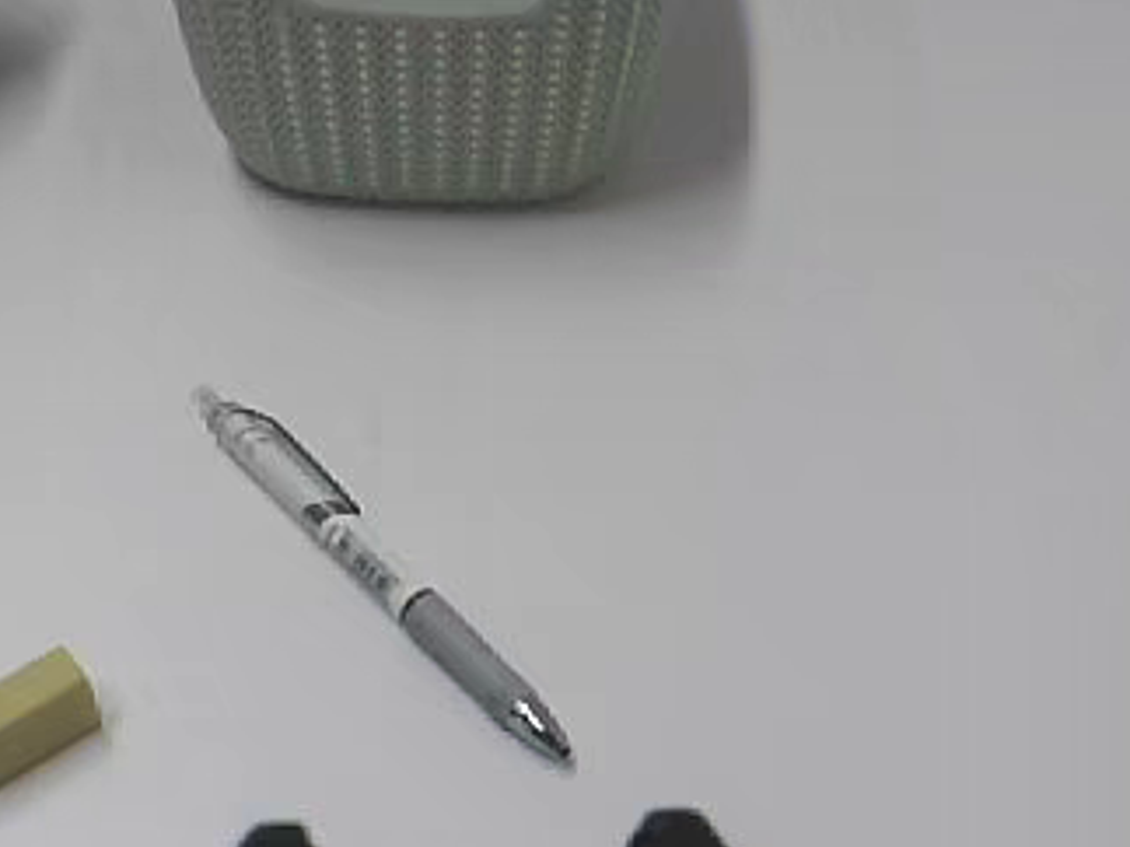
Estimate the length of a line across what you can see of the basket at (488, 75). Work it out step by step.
Physical size ≈ 12.7 cm
Edge pixels: (180, 12), (659, 12)
Apparent size = 659 - 180 = 479 px
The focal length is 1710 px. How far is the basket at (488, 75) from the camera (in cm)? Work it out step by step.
Distance from the camera = focal length * physical size / apparent size = 1710 * 12.7 / 479 = 45.3 cm
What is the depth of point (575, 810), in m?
0.386
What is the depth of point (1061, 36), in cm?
56.4
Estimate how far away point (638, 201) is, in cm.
51.2
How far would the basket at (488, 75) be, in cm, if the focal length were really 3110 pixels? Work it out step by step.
Distance from the camera = focal length * physical size / apparent size = 3110 * 12.7 / 479 = 82.5 cm
